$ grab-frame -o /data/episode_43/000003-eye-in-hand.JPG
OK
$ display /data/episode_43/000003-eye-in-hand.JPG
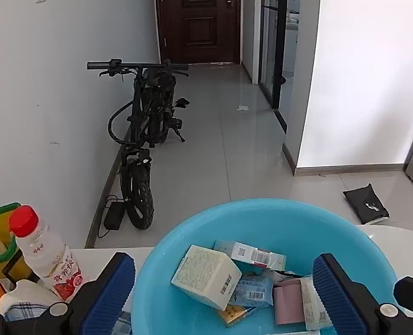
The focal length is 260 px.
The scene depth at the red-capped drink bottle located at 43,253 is 0.27 meters.
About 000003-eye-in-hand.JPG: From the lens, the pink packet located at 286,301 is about 0.32 meters away.
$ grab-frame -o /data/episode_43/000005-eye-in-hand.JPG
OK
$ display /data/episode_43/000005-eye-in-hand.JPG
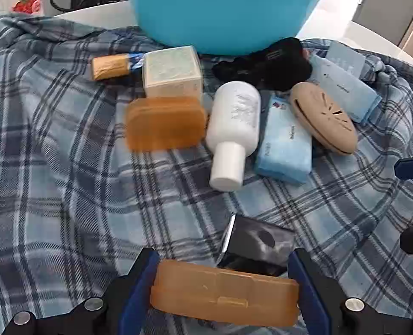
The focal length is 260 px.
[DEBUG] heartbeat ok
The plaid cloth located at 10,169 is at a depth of 0.16 meters.
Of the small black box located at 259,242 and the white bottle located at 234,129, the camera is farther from the white bottle.
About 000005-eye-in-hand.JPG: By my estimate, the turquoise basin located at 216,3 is 0.21 meters from the camera.
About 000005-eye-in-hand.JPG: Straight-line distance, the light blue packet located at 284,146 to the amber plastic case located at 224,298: 0.14 meters.
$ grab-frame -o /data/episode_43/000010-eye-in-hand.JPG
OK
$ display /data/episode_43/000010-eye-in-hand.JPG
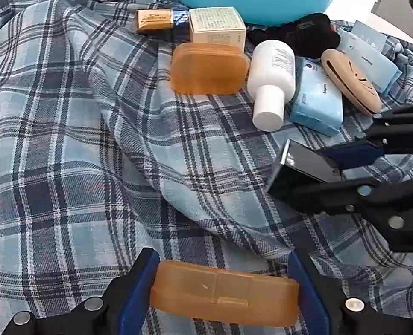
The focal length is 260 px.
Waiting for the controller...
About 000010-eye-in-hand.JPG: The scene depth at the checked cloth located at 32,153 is 0.14 meters.
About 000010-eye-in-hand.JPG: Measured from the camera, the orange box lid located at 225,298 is 0.08 meters away.
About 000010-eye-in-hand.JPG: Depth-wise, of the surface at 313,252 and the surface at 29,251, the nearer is the surface at 29,251.
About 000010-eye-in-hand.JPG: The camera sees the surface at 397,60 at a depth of 0.28 meters.
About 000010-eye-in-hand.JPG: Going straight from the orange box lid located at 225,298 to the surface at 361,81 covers 0.25 meters.
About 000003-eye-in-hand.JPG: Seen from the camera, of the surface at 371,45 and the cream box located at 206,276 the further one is the surface at 371,45.
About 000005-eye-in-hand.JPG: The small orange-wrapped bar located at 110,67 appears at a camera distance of 0.21 meters.
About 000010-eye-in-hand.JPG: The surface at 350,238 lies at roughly 0.16 meters from the camera.
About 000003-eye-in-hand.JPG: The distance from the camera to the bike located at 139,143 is 1.27 meters.
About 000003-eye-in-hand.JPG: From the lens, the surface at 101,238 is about 1.35 meters away.
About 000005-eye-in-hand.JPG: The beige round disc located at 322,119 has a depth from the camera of 0.20 meters.
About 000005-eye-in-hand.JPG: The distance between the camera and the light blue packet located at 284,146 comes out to 0.20 meters.
